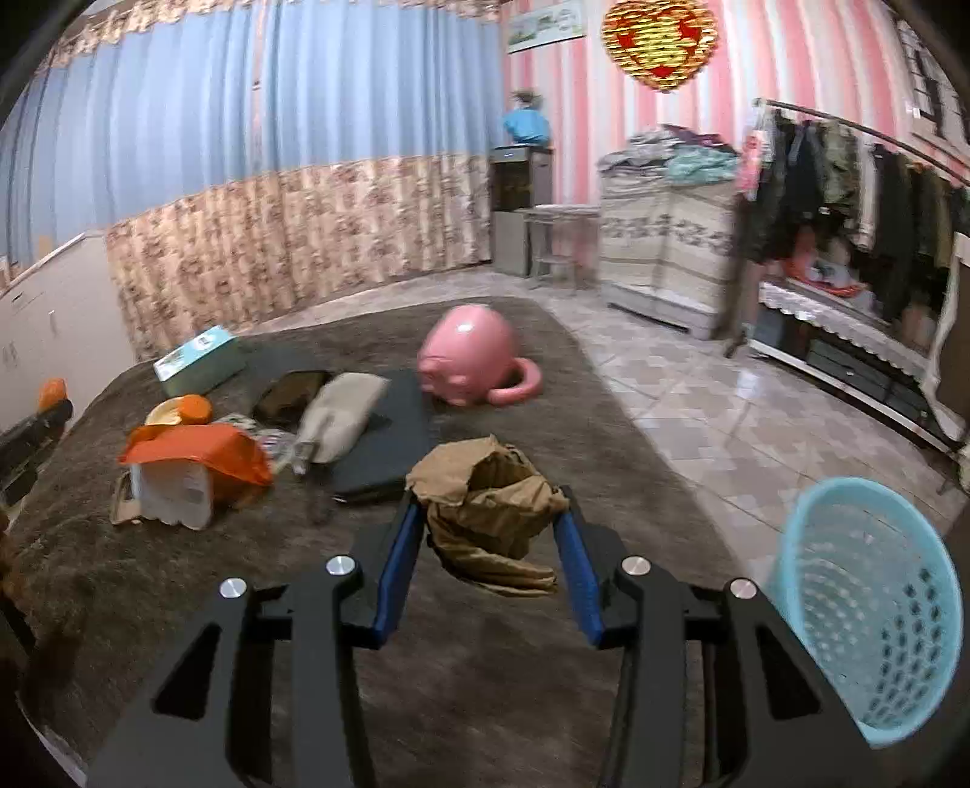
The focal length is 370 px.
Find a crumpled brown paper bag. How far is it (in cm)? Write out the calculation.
Position in the image: (491, 504)
Edges: (420, 502), (550, 524)
Size in pixels = sqrt((550 - 420)^2 + (524 - 502)^2) = 132 px
Actual size: about 3.9 cm
Distance from the camera = focal length * actual size / size in pixels = 370 * 3.9 / 132 = 10.9 cm
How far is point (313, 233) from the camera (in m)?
2.07
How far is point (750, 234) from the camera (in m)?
1.24
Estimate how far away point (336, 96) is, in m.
1.66
